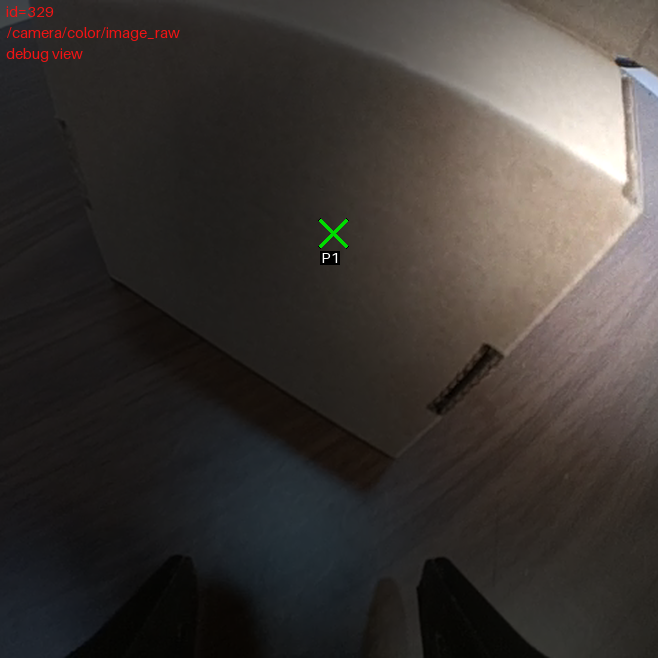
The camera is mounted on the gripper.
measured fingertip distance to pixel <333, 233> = 7.4 centimetres
